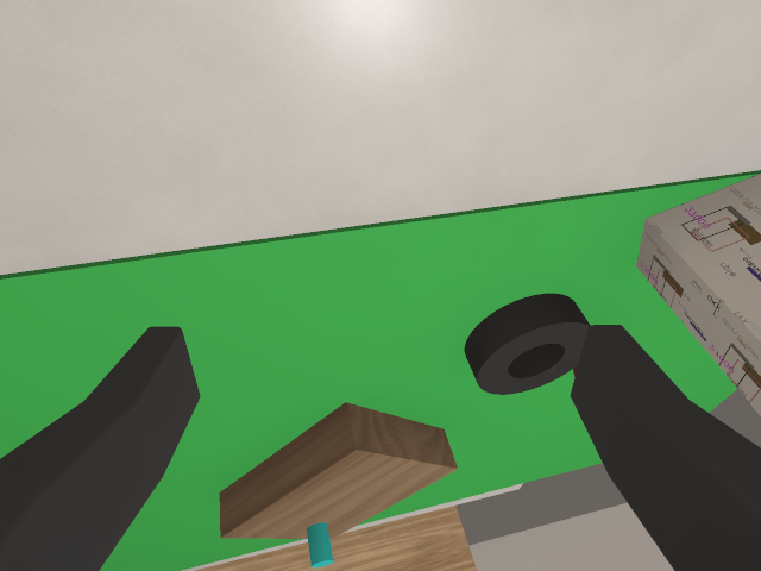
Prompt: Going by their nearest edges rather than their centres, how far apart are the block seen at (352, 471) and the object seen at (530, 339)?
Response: 2.5 inches

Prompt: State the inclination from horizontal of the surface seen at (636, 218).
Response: 0°

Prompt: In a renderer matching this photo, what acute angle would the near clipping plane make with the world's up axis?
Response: 40°

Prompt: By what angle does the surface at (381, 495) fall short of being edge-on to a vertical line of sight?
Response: 90°

